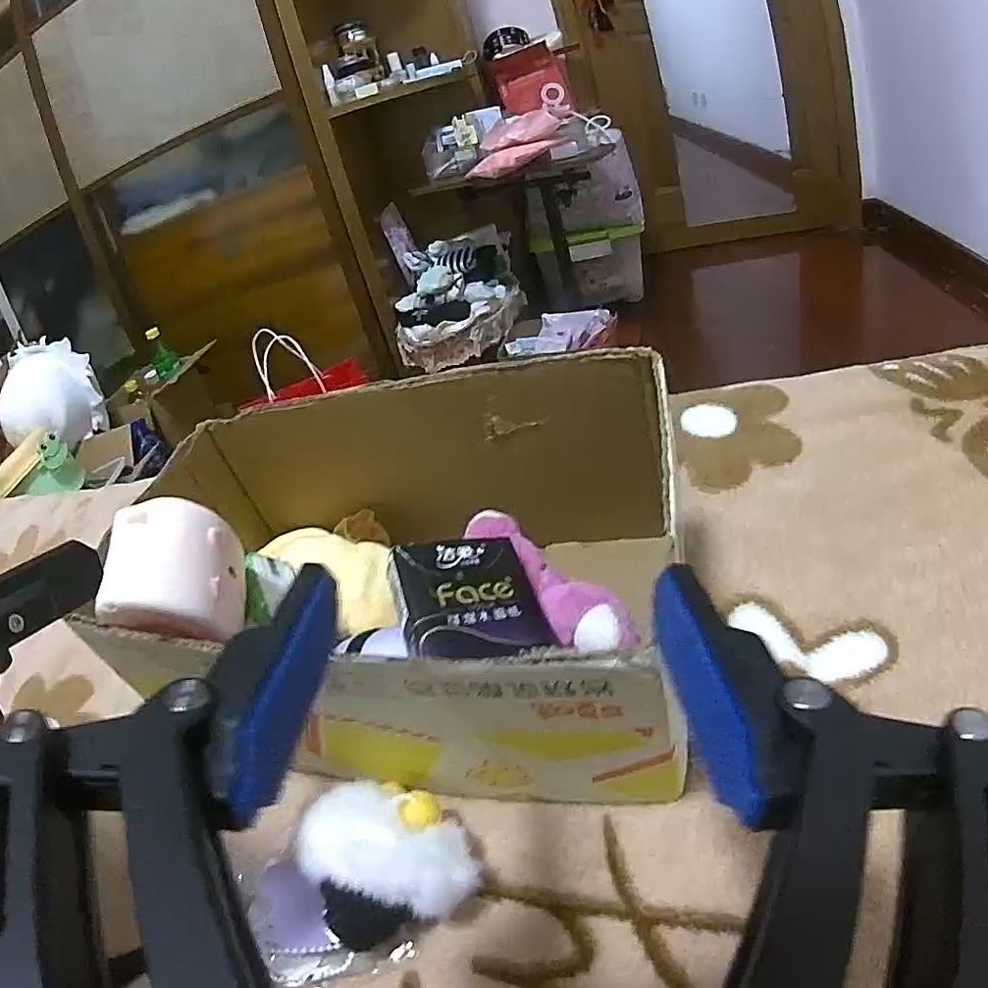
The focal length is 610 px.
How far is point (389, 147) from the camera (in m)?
1.362
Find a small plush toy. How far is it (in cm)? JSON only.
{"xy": [387, 858], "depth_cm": 15.3}
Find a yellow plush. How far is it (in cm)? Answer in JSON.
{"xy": [359, 566], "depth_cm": 26.5}
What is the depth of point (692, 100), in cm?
162.6
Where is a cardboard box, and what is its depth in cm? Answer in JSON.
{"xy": [566, 442], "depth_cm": 27.1}
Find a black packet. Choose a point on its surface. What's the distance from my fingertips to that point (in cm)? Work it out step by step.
Where the fingertips would meet: pixel (501, 586), depth ≈ 12.9 cm
Black packet: pixel (462, 593), depth ≈ 19.7 cm
Forward = object depth - fingertip depth = 19.7 - 12.9 = 6.8 cm
Right of the fingertips ≈ -1.3 cm
Down from the fingertips ≈ 2.2 cm
Distance = sqrt(forward^2 + right^2 + down^2) = sqrt(6.8^2 + (-1.3)^2 + 2.2^2) = 7.3 cm
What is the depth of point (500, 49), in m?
1.424
